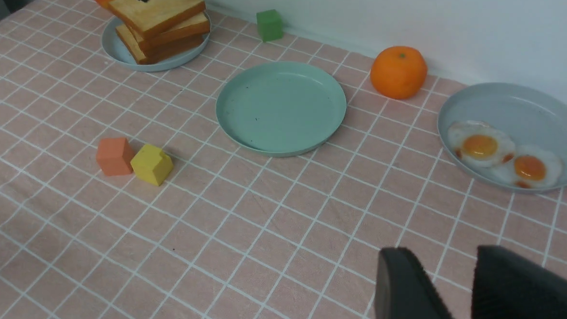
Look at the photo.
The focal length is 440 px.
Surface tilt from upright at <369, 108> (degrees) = 90
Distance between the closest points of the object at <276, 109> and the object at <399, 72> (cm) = 4
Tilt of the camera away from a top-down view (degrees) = 40
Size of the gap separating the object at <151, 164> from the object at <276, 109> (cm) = 9
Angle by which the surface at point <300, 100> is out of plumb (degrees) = 90
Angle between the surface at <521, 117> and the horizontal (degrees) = 1
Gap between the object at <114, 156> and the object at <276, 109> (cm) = 12
